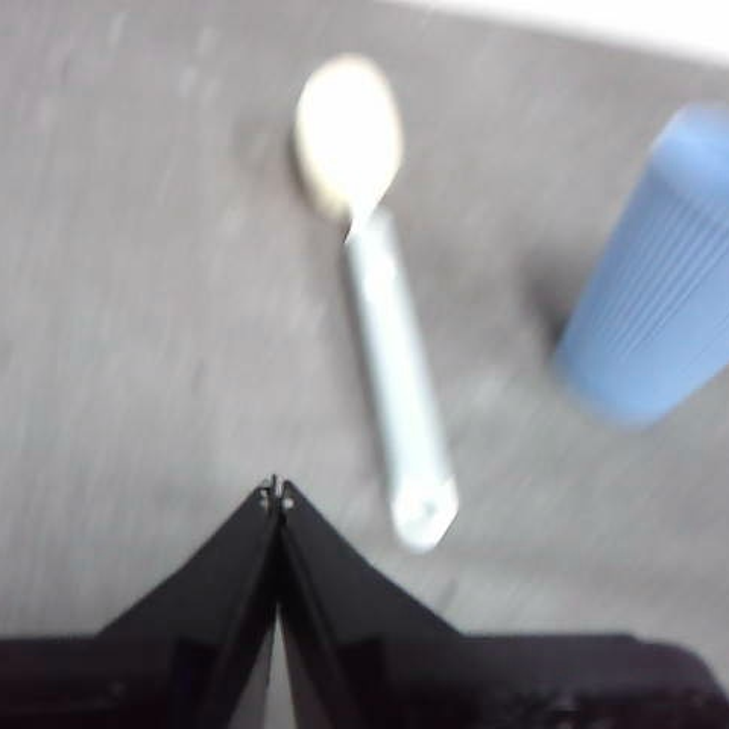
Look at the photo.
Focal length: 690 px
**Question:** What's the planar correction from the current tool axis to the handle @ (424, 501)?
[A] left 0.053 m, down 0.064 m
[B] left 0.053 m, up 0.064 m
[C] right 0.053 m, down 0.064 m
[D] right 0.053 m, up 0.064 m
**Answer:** [C] right 0.053 m, down 0.064 m

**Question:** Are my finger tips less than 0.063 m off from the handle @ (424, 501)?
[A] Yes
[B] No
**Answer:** [B] No

